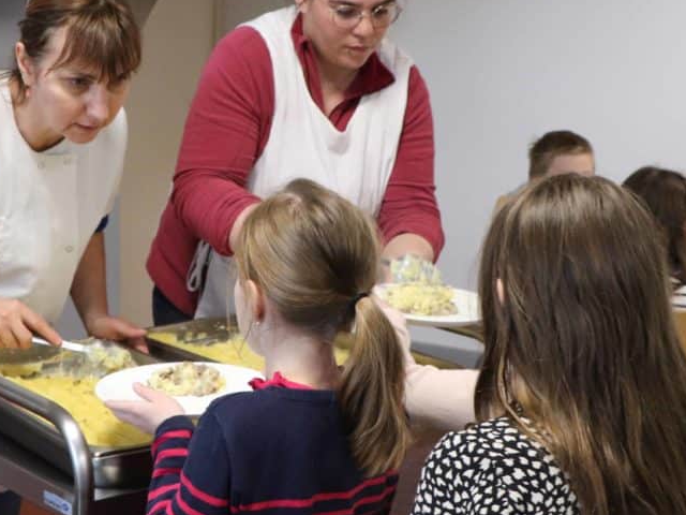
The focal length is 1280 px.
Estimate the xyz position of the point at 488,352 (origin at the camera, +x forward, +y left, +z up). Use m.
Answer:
(1.37, -0.16, -0.10)

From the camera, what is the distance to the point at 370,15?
2.29 meters

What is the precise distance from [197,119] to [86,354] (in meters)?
0.56

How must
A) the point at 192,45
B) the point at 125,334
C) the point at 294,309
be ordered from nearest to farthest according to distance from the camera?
the point at 294,309
the point at 125,334
the point at 192,45

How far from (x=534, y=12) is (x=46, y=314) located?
3216 millimetres

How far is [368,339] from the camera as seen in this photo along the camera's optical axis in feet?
5.02

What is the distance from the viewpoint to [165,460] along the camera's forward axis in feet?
5.11

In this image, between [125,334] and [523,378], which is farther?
[125,334]

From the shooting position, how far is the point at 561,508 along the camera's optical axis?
126 cm

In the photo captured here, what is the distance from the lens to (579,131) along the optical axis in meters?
4.96

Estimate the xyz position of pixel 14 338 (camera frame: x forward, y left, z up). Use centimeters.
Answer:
(190, 49, -12)

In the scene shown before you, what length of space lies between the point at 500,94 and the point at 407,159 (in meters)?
2.63

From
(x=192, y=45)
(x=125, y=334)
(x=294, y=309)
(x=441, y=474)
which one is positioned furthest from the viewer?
(x=192, y=45)

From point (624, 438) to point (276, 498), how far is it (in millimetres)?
416

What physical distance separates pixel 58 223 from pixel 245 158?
39 centimetres

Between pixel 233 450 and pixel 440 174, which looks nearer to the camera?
pixel 233 450

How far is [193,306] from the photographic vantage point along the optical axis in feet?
8.20

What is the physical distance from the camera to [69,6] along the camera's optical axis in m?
1.91

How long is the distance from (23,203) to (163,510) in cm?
70

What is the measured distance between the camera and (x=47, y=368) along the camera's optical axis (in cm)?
192

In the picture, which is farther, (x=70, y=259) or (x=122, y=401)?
(x=70, y=259)

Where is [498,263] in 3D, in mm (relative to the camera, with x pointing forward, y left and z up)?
(1358, -166, -6)

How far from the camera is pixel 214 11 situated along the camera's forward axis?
4.92 m
